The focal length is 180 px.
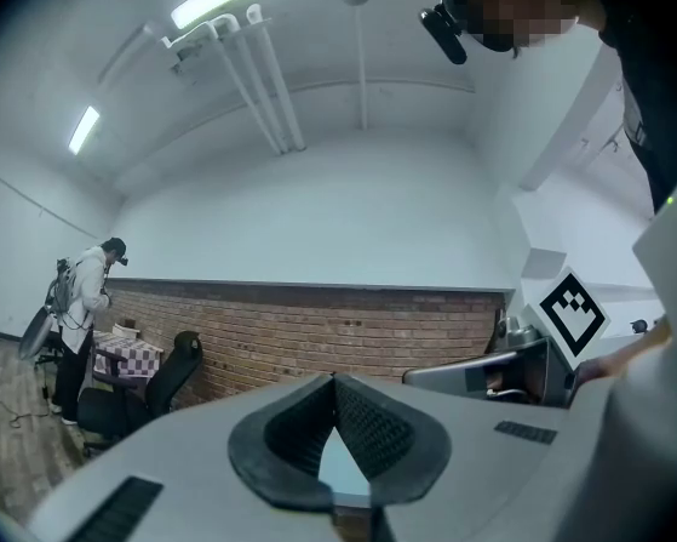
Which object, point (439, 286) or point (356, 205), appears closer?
point (439, 286)

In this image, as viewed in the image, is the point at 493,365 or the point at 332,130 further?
the point at 332,130

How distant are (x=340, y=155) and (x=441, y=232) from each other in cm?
106.9

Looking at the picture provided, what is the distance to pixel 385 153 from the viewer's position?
1441 millimetres

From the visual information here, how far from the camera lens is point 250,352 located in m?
1.14

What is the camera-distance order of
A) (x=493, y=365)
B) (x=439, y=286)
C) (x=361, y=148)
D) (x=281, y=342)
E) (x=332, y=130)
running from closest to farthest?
(x=493, y=365), (x=439, y=286), (x=281, y=342), (x=361, y=148), (x=332, y=130)

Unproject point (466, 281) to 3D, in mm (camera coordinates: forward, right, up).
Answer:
(1008, 799, -58)

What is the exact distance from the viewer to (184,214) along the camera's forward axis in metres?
1.56

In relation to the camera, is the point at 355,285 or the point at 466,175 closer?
the point at 355,285

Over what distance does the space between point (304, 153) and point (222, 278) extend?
134.2 cm

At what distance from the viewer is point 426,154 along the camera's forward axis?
139.6 centimetres

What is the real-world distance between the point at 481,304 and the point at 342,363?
1.02m

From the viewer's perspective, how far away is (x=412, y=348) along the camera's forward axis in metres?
1.04

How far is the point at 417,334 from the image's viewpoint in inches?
42.01

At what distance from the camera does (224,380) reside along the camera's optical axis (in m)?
1.08

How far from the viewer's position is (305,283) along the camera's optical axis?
1134 mm

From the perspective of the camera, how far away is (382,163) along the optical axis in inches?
55.20

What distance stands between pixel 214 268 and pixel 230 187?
0.86 m

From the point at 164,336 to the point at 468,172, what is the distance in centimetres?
312.5

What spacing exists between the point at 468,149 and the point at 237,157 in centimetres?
239.7

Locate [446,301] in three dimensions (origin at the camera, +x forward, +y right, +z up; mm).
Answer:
(1112, 721, -194)

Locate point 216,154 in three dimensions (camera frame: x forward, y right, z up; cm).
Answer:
(185.9, -154.0, 152.0)

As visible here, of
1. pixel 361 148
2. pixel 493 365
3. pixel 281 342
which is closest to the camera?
pixel 493 365
